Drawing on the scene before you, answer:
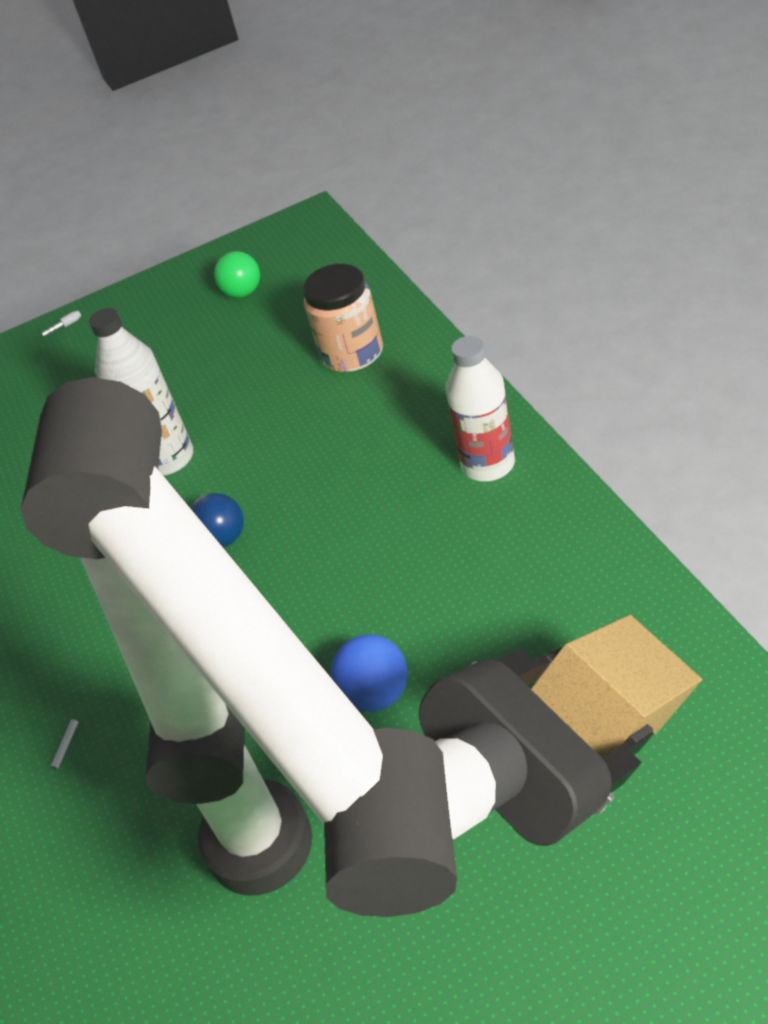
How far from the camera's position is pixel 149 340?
4.776 ft

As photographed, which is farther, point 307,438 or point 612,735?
point 307,438

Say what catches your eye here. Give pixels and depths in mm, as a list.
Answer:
- bottle [479, 412]: 1117 mm
- ball [237, 274]: 1438 mm

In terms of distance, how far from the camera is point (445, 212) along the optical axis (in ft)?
8.78

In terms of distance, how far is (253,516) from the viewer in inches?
47.85

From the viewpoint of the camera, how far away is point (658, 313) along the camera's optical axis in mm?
2304

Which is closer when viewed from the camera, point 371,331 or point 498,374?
point 498,374

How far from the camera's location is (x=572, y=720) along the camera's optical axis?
81.2 cm

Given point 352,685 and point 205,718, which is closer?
point 205,718

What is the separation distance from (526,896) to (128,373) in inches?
25.18

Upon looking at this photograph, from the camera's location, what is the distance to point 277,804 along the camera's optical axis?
3.091 feet

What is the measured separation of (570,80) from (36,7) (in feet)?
6.61

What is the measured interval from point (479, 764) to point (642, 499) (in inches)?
55.22

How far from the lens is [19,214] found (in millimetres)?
3033

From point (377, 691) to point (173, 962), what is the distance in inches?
10.44

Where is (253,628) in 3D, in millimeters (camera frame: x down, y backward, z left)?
(60, -603, 67)

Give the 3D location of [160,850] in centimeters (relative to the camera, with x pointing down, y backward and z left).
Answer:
(28.3, -97.4, 18.7)

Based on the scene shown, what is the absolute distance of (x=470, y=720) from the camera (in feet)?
2.33
